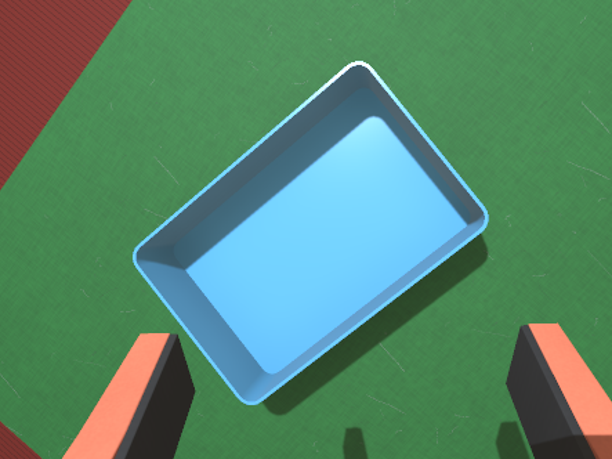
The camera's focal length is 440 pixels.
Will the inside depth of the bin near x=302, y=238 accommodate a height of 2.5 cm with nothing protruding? Yes
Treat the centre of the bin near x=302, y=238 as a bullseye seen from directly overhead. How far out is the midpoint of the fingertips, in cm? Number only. 5.2
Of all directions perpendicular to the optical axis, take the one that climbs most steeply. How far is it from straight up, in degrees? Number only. 78
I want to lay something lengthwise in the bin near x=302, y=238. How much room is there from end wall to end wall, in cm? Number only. 19.9
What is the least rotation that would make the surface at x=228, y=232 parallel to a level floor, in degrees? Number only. 0
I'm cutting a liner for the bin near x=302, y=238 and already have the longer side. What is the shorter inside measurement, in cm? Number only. 12.9
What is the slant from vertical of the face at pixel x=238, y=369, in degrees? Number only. 0
